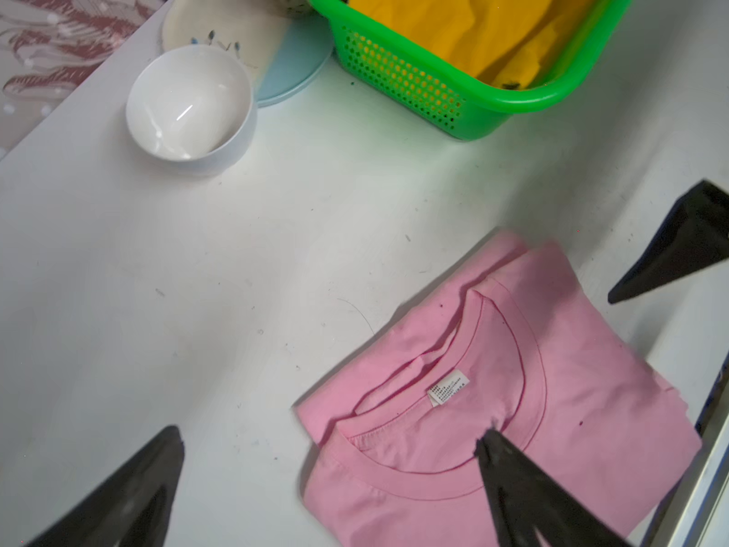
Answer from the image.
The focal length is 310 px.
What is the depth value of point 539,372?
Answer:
Maybe 11.5 inches.
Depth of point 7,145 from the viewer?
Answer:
I'd say 12.6 inches.
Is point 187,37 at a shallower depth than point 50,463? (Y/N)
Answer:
N
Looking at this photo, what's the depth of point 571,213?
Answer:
Around 12.9 inches.
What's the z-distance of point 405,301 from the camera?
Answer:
Around 11.8 inches.
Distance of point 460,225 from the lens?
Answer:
It's roughly 12.6 inches from the lens.
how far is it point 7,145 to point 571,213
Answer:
Around 25.0 inches.
